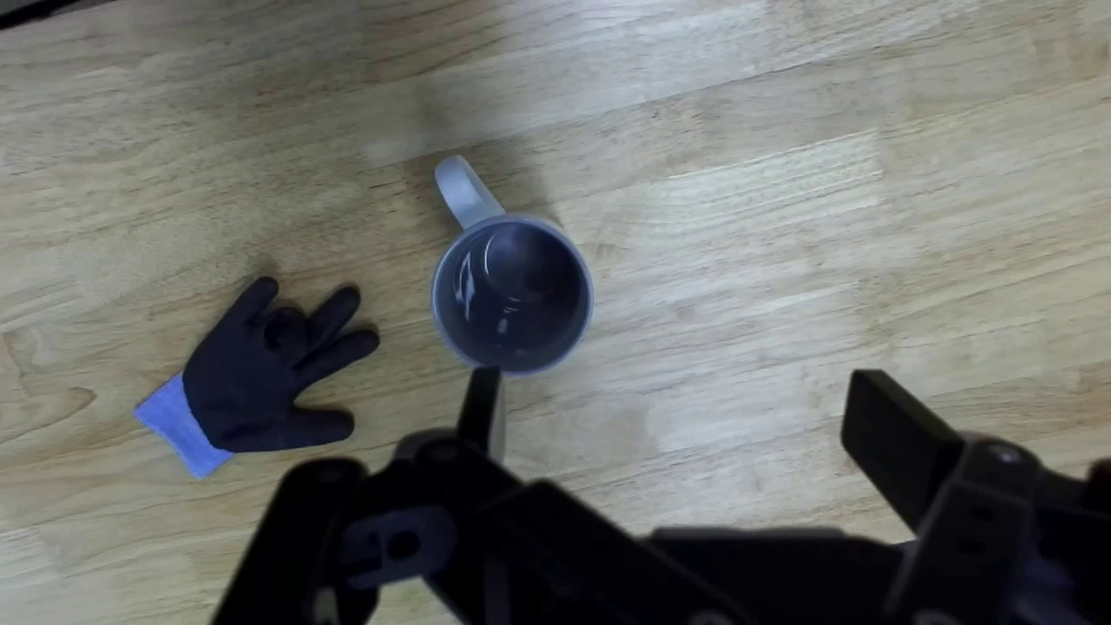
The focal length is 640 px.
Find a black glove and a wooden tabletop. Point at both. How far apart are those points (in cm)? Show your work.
Black glove: at (239, 378), depth ~ 45.6 cm
Wooden tabletop: at (738, 243), depth ~ 44.9 cm
Gap in the image plane ~ 36.8 cm
Depth gap = 45.6 - 44.9 = 0.7 cm
Total distance = sqrt(gap in the image plane**2 + depth gap**2) = sqrt(36.8**2 + 0.7**2) = 36.8 cm
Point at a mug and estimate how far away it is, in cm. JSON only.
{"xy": [512, 296], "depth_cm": 44.8}
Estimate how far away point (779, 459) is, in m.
0.493
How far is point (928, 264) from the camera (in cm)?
45.3
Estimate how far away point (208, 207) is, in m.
0.442
